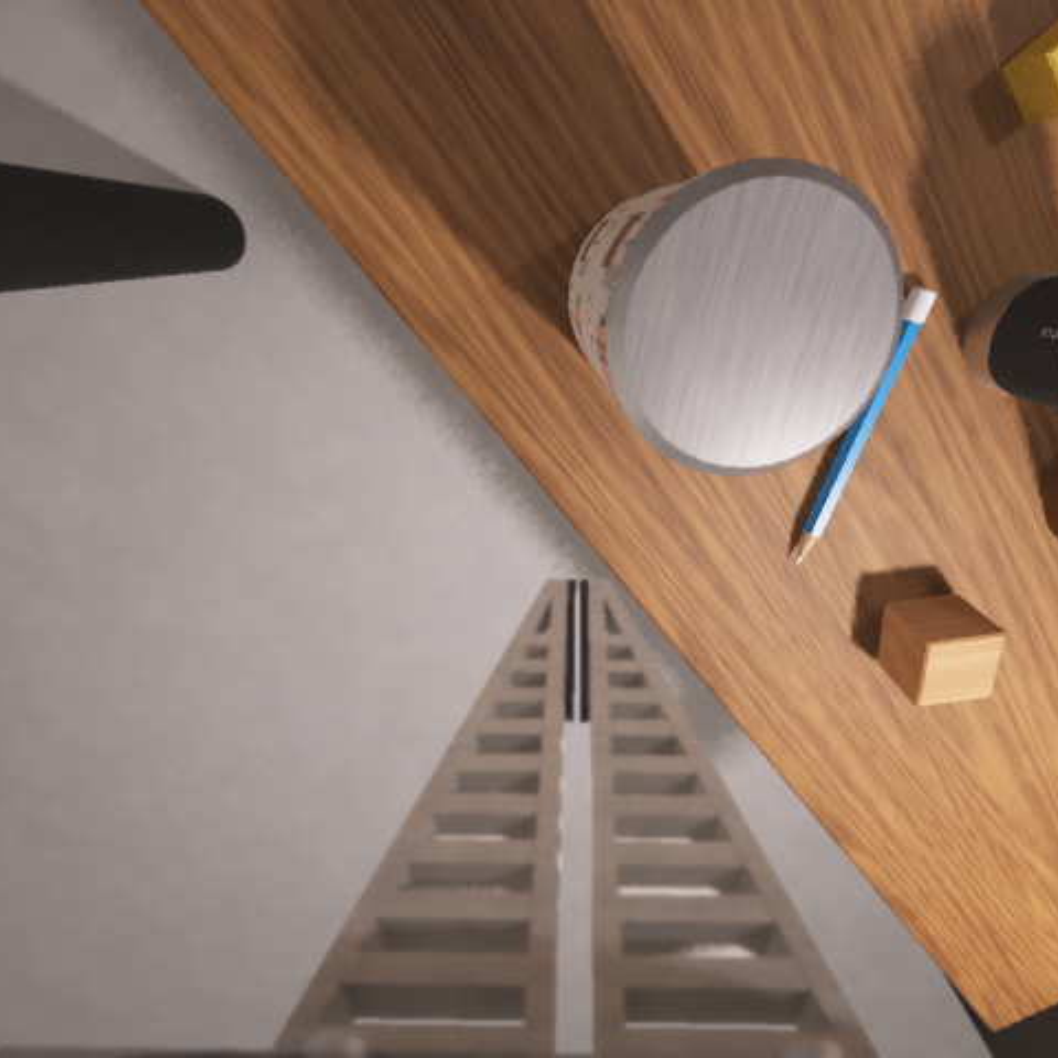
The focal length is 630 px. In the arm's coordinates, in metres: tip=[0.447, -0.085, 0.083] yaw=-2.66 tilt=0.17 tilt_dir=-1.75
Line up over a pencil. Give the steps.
Pencil: at (865, 424)
Going straight down, the gripper lands at: (542, 410)
Offset right in the picture ≈ 0.138 m
Offset up in the picture ≈ -0.006 m
Picture right, in the arm's axes = (cos(yaw), sin(yaw)) = (cos(-2.66), sin(-2.66)) = (-0.886, -0.463)
Picture up, in the arm's axes = (-sin(yaw), cos(yaw)) = (0.463, -0.886)
Move = offset right × picture right + offset up × picture up = 0.138 × (-0.886, -0.463) + (-0.006) × (0.463, -0.886) = (-0.125, -0.059) m
Target = tip + move = (0.447, -0.085) + (-0.125, -0.059) = (0.322, -0.144) m
Distance to move = √((-0.125)² + (-0.059)²) = 0.138 m
Lined up before the move (within 0.02 m)? 0.138 ≥ 0.02, so no
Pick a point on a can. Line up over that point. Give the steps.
Can: at (741, 311)
Going straight down, the gripper lands at: (542, 410)
Offset right in the picture ≈ 0.042 m
Offset up in the picture ≈ 0.050 m
Picture right, in the arm's axes = (cos(yaw), sin(yaw)) = (cos(-2.66), sin(-2.66)) = (-0.886, -0.463)
Picture up, in the arm's axes = (-sin(yaw), cos(yaw)) = (0.463, -0.886)
Move = offset right × picture right + offset up × picture up = 0.042 × (-0.886, -0.463) + 0.050 × (0.463, -0.886) = (-0.014, -0.064) m
Target = tip + move = (0.447, -0.085) + (-0.014, -0.064) = (0.433, -0.149) m
Distance to move = √((-0.014)² + (-0.064)²) = 0.066 m
Lined up before the move (within 0.02 m)? 0.066 ≥ 0.02, so no
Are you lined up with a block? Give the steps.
Block: at (940, 649)
Going straight down, the gripper lands at: (542, 410)
Offset right in the picture ≈ 0.179 m
Offset up in the picture ≈ -0.104 m
Picture right, in the arm's axes = (cos(yaw), sin(yaw)) = (cos(-2.66), sin(-2.66)) = (-0.886, -0.463)
Picture up, in the arm's axes = (-sin(yaw), cos(yaw)) = (0.463, -0.886)
Move = offset right × picture right + offset up × picture up = 0.179 × (-0.886, -0.463) + (-0.104) × (0.463, -0.886) = (-0.207, 0.009) m
Target = tip + move = (0.447, -0.085) + (-0.207, 0.009) = (0.240, -0.076) m
Distance to move = √((-0.207)² + 0.009²) = 0.207 m
Lined up (within 0.02 m)? 0.207 ≥ 0.02, so no
